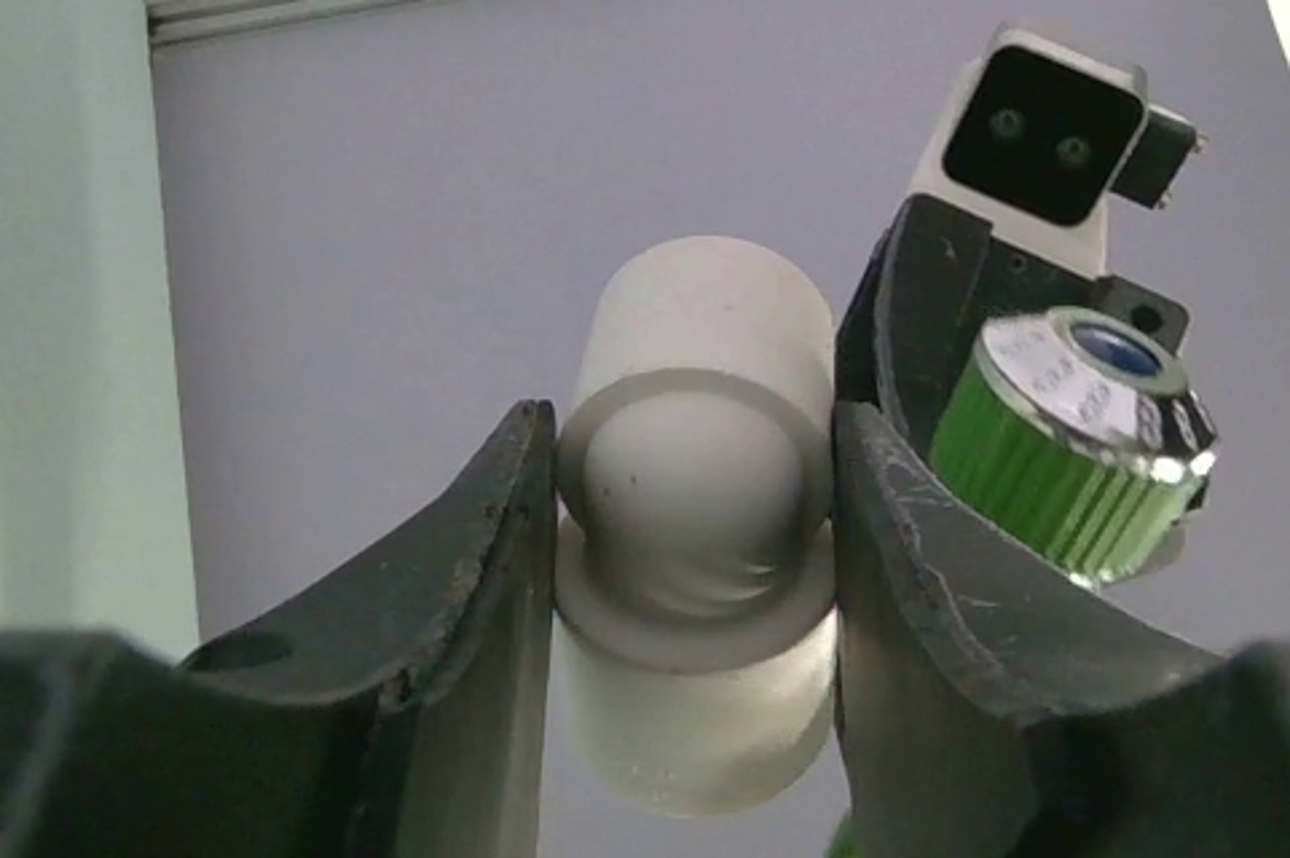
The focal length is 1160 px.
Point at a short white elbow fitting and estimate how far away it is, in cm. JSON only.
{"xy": [690, 567], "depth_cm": 12.2}
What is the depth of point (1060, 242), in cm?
28.3
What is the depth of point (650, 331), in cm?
13.3
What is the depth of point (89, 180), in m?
0.759
